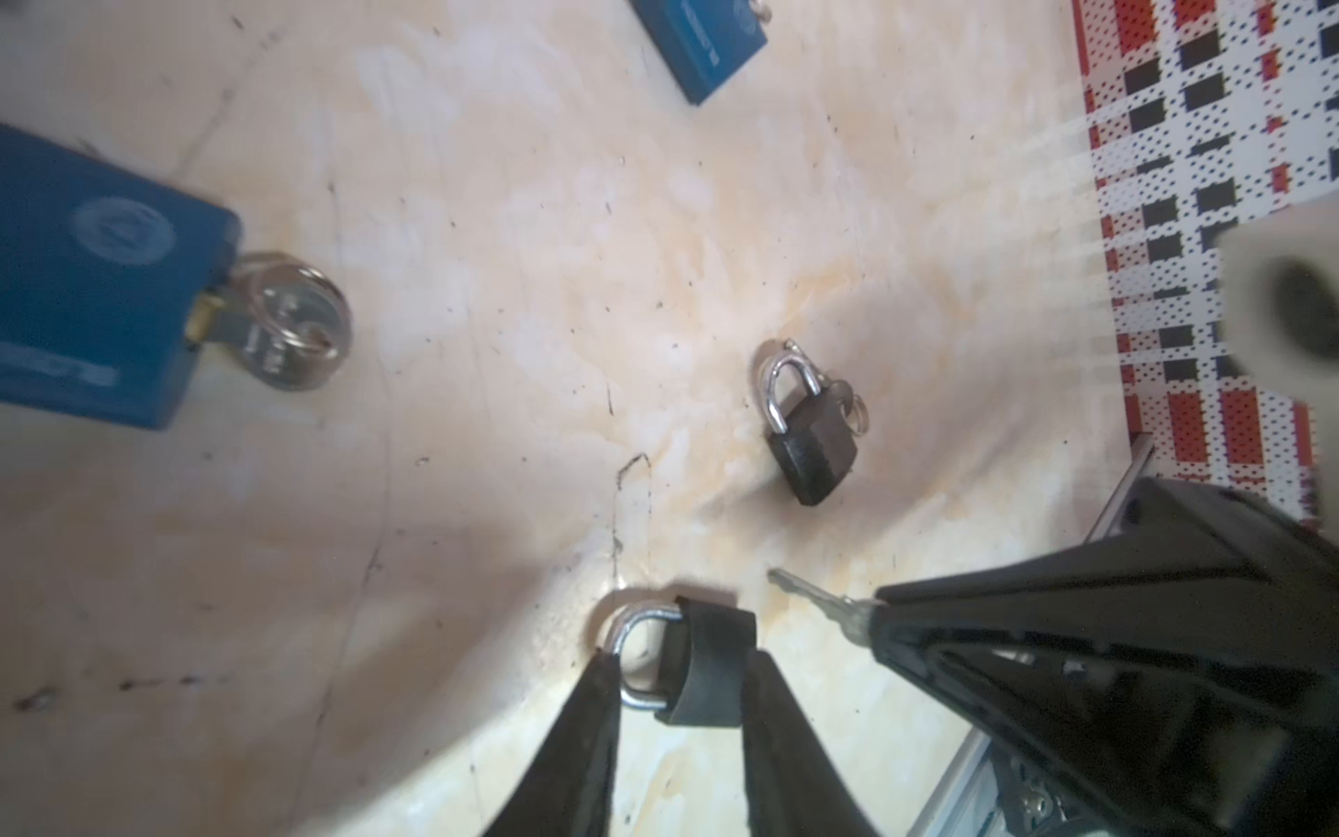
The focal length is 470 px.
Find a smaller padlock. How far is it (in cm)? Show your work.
Location: (811, 440)
Opposite edges: (761, 377), (849, 469)
Size in pixels = sqrt((849 - 761)**2 + (469 - 377)**2) = 127 px
Actual size ~ 4.8 cm
Depth = focal length * actual size / size in pixels = 470 * 4.8 / 127 = 17.8 cm
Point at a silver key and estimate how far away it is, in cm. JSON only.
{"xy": [848, 612], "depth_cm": 13.7}
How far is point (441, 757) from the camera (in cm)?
10.8
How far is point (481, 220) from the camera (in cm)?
11.7
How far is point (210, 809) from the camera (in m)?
0.086
